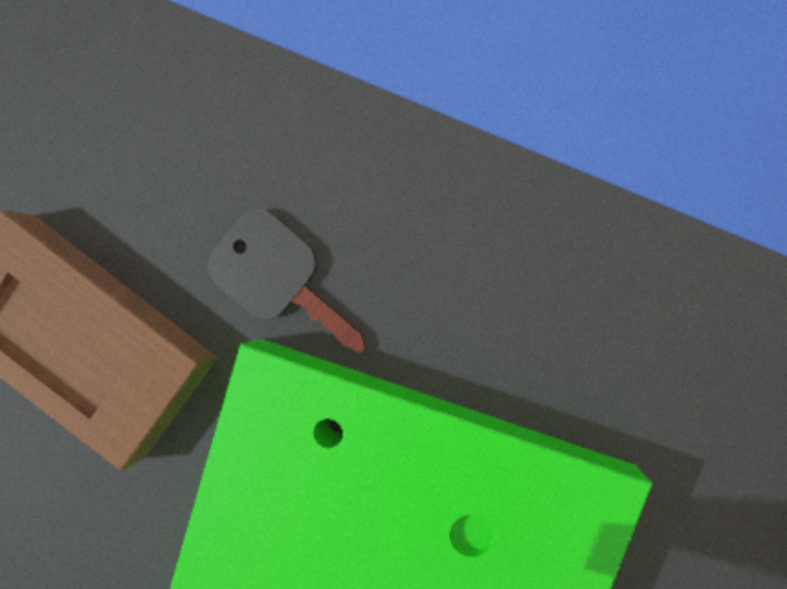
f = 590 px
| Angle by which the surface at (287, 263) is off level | 0 degrees |
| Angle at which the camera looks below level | 83 degrees |
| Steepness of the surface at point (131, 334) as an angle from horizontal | 0 degrees |
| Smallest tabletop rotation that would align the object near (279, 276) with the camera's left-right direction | 40 degrees |
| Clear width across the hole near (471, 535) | 0.5 in |
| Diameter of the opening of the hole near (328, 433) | 0.3 in |
